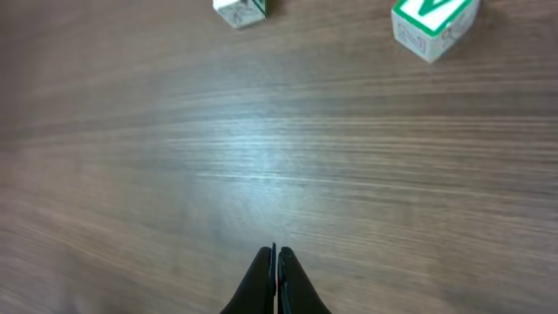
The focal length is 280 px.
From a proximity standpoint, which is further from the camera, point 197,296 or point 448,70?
point 197,296

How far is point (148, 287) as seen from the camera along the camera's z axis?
24.5 cm

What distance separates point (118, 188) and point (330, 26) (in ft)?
0.807

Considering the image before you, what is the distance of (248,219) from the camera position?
0.687 ft

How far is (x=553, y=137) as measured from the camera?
139 millimetres

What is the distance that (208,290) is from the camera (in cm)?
21.7

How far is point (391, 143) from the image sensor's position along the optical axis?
0.172 meters

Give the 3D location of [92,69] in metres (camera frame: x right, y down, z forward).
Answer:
(-0.216, -0.102, 0.330)

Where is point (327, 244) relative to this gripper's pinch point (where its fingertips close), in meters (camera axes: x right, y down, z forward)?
(0.033, 0.022, 0.087)

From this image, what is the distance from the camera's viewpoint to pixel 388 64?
17.9cm

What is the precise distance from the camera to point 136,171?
0.271 metres

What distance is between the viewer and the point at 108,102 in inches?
12.08

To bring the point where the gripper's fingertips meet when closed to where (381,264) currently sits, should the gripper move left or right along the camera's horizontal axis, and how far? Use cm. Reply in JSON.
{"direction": "right", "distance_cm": 6.2}

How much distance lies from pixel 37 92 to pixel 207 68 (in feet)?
0.982

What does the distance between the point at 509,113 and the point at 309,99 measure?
0.376 feet

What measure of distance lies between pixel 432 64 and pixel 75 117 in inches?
14.56

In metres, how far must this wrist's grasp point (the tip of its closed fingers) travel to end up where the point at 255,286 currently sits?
0.030

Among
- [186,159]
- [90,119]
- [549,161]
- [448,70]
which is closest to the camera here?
[549,161]

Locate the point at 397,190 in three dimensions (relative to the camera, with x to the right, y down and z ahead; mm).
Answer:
(72, 20, 168)

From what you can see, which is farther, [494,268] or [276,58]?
[276,58]

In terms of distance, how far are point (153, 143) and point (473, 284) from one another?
261 mm

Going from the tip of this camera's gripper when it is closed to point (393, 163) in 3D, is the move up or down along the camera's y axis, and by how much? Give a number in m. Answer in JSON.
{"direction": "up", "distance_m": 0.031}

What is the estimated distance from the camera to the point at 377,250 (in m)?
0.168

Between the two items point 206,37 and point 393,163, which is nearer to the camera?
point 393,163

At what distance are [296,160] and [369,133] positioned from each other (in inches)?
2.04

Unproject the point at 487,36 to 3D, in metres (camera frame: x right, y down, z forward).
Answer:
(0.119, -0.068, 0.157)

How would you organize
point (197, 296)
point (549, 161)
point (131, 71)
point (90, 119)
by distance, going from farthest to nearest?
point (90, 119) > point (131, 71) > point (197, 296) > point (549, 161)
